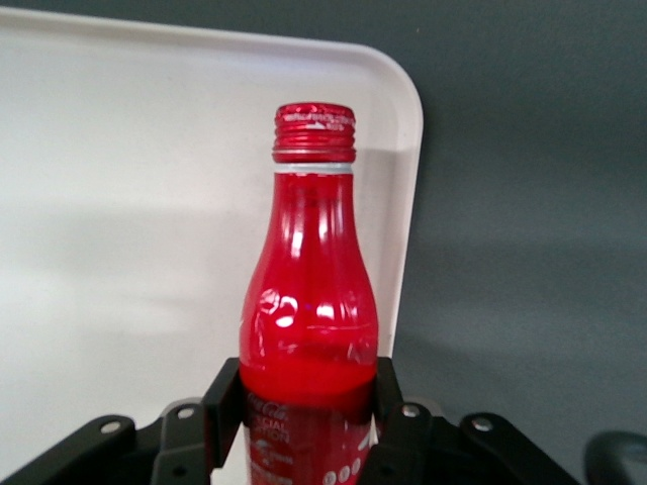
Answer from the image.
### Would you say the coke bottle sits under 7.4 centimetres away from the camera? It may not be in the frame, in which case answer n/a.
no

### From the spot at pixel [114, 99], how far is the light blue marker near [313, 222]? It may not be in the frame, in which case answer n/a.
n/a

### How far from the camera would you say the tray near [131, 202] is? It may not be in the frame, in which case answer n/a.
20.0 centimetres

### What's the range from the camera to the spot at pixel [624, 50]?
18.8 centimetres

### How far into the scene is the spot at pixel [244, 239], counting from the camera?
20.1 centimetres

